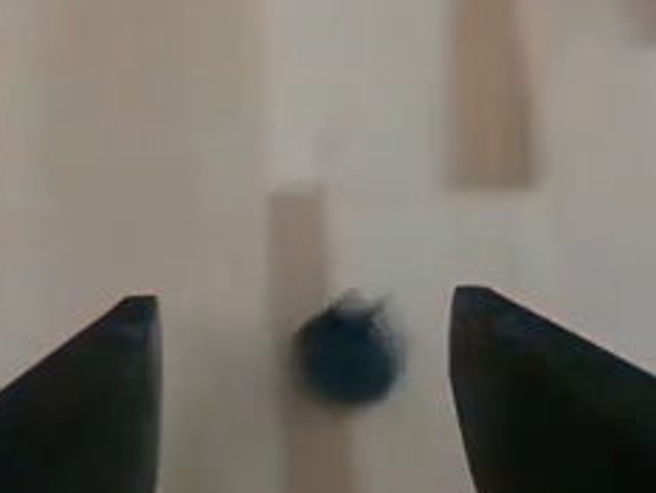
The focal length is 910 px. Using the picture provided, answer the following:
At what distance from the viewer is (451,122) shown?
0.487 ft

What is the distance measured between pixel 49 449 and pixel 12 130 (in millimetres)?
80

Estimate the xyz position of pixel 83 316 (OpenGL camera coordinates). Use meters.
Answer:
(-0.036, -0.010, -0.130)

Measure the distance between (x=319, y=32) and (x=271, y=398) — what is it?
0.193ft

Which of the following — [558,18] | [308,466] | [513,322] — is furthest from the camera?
[558,18]

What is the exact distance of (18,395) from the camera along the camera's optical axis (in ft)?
0.248

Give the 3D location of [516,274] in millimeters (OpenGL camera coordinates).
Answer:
(28, -4, -144)

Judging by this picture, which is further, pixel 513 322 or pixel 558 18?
pixel 558 18

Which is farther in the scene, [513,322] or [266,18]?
[266,18]

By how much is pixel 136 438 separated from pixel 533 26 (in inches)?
4.01

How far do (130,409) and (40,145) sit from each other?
0.210ft

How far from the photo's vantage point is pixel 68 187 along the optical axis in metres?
0.134

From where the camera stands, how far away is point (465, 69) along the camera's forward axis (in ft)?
0.496

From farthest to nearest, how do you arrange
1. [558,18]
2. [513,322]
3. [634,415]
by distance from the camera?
[558,18] → [513,322] → [634,415]

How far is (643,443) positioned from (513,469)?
23 millimetres

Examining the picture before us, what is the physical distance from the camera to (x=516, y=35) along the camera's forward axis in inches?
6.09

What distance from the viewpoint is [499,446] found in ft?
0.312

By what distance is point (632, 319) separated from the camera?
0.146 meters

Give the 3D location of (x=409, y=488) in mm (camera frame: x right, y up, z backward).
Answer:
(11, -34, -134)

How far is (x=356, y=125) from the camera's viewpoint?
0.145 metres

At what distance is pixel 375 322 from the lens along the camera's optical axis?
0.436ft

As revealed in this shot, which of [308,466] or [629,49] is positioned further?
[629,49]
